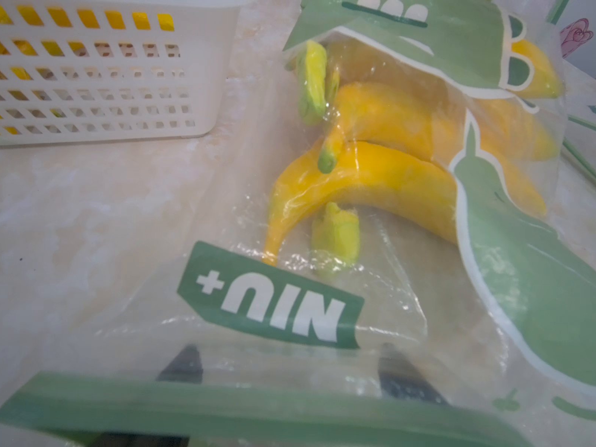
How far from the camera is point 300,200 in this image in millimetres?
139

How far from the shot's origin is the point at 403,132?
15.0 centimetres

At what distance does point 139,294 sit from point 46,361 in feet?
0.15

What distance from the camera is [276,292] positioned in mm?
110

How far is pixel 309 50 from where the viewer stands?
14.2 cm

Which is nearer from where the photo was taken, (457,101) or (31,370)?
(31,370)

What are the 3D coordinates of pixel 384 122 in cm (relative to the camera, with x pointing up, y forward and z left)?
(5.6, 14.8, -5.1)

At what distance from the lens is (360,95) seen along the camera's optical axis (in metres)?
0.15

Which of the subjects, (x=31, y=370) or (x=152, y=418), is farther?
(x=31, y=370)

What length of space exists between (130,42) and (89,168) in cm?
9.5

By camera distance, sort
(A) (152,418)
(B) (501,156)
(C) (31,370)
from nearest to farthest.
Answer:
(A) (152,418) < (C) (31,370) < (B) (501,156)

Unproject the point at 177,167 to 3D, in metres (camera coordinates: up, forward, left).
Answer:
(0.039, 0.182, 0.089)

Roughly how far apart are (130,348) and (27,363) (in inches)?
1.72

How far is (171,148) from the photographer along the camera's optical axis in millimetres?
189

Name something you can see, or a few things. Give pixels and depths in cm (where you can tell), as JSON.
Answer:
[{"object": "green zip strip", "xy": [206, 405]}, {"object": "bananas", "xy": [362, 182], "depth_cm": 14.4}]

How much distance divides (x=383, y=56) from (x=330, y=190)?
0.08 meters

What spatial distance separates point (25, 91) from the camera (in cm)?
12.7

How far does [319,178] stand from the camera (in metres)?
0.14
